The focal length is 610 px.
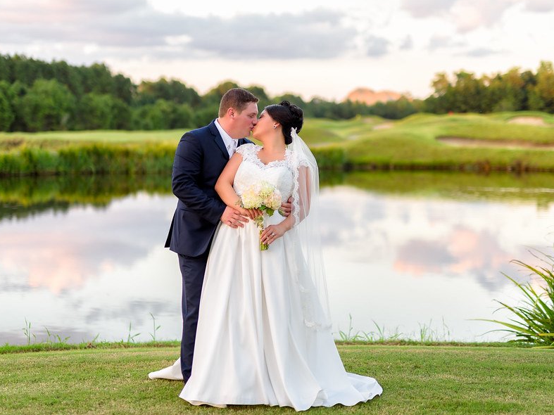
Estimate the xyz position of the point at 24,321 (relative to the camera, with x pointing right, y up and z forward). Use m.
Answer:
(-2.94, -1.34, 7.12)

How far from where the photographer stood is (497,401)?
3545 millimetres

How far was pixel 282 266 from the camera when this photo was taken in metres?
3.74

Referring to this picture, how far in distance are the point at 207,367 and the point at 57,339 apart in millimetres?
3365

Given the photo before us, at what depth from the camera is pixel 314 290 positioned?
3.82m

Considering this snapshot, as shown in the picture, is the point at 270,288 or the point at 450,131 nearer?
the point at 270,288

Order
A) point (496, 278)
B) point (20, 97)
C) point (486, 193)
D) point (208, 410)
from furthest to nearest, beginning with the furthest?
point (20, 97) > point (486, 193) > point (496, 278) > point (208, 410)

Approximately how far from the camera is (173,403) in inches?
140

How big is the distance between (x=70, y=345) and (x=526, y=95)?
5033 centimetres

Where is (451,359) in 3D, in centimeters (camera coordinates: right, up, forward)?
(129, -112, 451)

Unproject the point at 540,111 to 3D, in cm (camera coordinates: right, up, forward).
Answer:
(2088, 760, 4805)

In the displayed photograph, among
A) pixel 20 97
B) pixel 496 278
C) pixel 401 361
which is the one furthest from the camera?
pixel 20 97

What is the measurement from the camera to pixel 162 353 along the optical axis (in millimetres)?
4892

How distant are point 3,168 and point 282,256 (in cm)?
2331

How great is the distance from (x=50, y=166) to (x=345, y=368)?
2427 centimetres

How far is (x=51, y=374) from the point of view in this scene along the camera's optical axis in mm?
4059

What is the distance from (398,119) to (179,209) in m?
52.7

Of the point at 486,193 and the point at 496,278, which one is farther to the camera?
the point at 486,193

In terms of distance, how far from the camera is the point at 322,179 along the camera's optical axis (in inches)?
1075

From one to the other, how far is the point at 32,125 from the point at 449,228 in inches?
1788

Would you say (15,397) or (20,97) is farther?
(20,97)

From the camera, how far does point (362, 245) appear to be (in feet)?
40.2

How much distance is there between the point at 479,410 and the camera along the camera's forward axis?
11.2 ft
